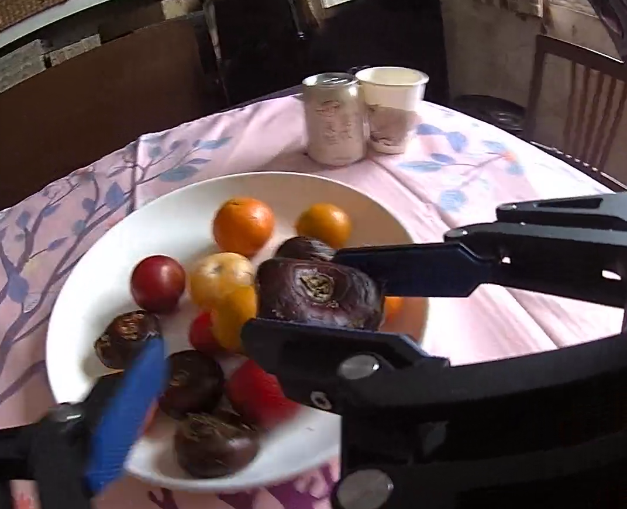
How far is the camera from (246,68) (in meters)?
0.942

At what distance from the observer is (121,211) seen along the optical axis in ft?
1.118

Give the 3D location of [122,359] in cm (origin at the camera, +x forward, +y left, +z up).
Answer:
(18.5, 11.2, -6.3)

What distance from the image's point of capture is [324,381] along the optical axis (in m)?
0.071

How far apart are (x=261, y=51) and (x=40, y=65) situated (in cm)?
67.3

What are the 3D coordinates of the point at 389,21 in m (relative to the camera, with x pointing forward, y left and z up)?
(1.087, -0.295, 0.835)

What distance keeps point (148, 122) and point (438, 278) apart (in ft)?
3.460

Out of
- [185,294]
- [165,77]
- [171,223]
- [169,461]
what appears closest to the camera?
[169,461]

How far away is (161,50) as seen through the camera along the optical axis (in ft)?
2.782

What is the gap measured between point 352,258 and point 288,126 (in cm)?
37.2

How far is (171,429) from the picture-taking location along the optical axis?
0.550ft

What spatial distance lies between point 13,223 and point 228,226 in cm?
33.9

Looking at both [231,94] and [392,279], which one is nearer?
[392,279]

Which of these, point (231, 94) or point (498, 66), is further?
point (498, 66)

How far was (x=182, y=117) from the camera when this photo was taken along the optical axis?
98.2 centimetres

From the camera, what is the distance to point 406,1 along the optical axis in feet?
3.508

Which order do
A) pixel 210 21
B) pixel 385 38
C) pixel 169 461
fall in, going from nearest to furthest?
1. pixel 169 461
2. pixel 210 21
3. pixel 385 38

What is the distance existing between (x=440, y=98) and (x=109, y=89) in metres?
1.257

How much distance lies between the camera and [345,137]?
0.350 metres

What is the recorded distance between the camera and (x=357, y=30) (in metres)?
1.050

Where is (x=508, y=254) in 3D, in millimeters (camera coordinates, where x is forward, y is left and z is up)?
(98, -59, 0)

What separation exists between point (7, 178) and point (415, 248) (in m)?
1.128
